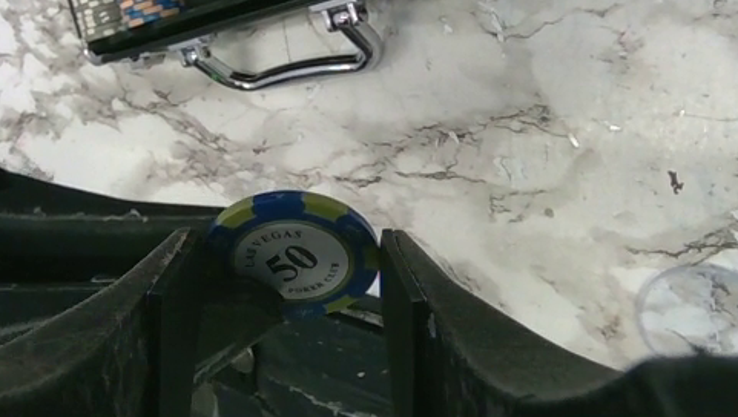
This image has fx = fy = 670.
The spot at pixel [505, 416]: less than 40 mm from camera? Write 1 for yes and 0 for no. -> 0
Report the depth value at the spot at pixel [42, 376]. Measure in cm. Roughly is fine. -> 7 cm.
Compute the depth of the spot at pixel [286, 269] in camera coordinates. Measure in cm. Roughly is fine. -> 15 cm.
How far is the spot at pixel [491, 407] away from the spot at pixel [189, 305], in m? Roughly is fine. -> 0.08 m.
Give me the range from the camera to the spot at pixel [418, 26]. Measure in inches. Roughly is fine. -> 12 in.
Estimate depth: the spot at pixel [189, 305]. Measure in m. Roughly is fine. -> 0.13 m.
